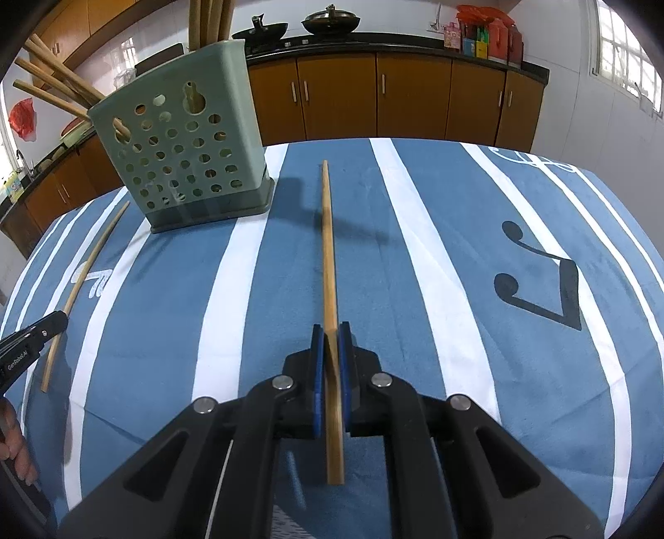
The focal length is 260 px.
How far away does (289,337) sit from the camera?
0.436ft

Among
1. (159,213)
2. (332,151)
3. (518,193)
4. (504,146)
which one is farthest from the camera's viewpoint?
(504,146)

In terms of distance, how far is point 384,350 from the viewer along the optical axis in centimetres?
12.4

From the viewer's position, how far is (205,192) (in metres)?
0.185

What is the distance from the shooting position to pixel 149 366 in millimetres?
121

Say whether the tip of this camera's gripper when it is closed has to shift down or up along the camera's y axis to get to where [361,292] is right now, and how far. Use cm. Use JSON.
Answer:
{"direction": "up", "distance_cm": 2.4}

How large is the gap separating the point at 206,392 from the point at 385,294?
0.116m

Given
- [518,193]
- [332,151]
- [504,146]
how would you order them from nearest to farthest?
[518,193], [332,151], [504,146]

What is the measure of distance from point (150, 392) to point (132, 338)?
0.047 metres

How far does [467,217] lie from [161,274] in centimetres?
25.4

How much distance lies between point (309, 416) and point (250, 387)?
0.067 m

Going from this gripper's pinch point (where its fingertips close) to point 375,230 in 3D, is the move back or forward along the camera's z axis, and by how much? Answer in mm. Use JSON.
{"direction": "forward", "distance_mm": 53}

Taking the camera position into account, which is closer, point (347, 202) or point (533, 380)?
point (533, 380)

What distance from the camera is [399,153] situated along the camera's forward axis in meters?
0.267

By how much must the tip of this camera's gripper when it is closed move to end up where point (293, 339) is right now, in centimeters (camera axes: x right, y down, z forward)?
(-2.1, 0.1, 0.3)

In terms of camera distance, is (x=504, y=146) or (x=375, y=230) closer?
(x=375, y=230)

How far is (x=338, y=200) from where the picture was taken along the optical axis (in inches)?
8.23

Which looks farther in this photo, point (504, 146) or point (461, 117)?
point (504, 146)

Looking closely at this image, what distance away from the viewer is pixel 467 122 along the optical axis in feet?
3.750

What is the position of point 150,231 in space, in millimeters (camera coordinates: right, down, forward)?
(-186, -40, 212)

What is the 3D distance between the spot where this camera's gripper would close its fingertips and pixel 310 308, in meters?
0.025

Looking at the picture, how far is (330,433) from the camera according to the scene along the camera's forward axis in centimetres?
9.5

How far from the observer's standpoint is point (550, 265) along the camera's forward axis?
0.485 feet

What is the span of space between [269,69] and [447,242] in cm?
123.4

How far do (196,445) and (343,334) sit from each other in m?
0.072

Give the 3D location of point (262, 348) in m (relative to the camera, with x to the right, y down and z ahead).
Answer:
(-0.037, 0.042, 0.130)

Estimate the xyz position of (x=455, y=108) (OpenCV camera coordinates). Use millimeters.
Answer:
(694, -899, 1082)
